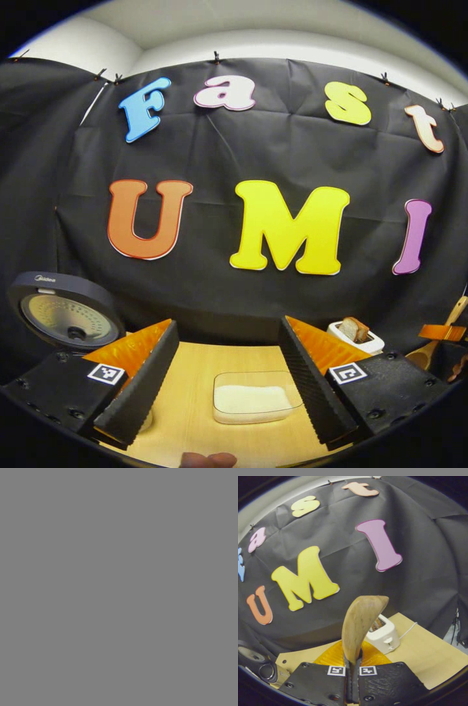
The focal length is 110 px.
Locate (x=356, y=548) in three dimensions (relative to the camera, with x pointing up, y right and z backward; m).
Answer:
(0.223, 0.016, -0.447)

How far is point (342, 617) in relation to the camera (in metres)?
0.55

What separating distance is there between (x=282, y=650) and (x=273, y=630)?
0.28 meters

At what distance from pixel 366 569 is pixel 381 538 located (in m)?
0.19

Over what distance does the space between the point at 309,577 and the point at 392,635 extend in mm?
484

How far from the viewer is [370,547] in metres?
0.44

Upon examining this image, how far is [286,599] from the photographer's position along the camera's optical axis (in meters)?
0.51

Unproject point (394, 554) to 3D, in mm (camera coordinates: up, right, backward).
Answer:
(204, 199, -452)

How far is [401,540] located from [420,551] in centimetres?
12.4

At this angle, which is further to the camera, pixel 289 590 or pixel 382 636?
pixel 289 590

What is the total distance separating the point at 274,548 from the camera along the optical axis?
43.6 cm

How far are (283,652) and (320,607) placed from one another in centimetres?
70.0

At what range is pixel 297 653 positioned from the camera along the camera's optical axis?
0.64m

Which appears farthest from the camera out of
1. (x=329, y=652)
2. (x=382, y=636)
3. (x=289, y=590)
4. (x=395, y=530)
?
(x=289, y=590)

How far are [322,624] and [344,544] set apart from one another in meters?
0.50

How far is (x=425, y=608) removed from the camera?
1.800 ft

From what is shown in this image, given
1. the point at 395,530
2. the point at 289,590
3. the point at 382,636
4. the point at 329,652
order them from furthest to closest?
the point at 289,590 → the point at 395,530 → the point at 382,636 → the point at 329,652

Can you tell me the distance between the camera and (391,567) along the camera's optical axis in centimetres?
48.0

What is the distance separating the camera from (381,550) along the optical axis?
1.461ft

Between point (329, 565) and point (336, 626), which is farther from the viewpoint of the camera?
point (336, 626)

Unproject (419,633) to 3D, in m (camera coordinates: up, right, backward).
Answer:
(-0.242, 0.359, -0.430)

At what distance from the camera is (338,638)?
0.60 m

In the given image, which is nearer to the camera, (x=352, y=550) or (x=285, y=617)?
(x=352, y=550)
